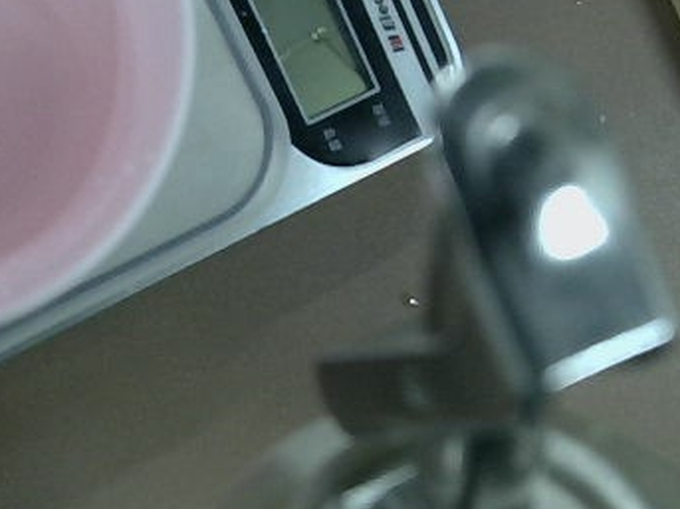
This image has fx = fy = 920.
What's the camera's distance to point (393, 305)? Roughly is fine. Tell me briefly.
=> From the lens, point (393, 305) is about 0.25 metres away.
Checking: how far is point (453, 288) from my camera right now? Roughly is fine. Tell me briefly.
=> The scene depth at point (453, 288) is 0.13 metres.
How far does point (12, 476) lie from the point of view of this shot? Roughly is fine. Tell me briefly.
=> In camera coordinates, point (12, 476) has a depth of 0.23 metres.
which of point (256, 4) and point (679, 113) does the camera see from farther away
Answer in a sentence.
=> Out of point (256, 4) and point (679, 113), the one further from the camera is point (679, 113).
